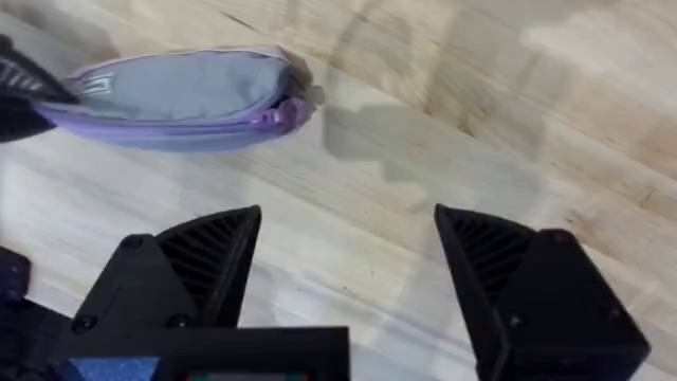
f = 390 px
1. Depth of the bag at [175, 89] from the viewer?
The bag at [175, 89] has a depth from the camera of 312 mm.
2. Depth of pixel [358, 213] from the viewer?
Pixel [358, 213] has a depth from the camera of 403 mm.
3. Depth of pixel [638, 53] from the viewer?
Pixel [638, 53] has a depth from the camera of 313 mm.
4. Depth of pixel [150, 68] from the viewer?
Pixel [150, 68] has a depth from the camera of 325 mm.
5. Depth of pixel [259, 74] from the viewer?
Pixel [259, 74] has a depth from the camera of 308 mm.
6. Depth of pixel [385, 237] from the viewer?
Pixel [385, 237] has a depth from the camera of 411 mm.
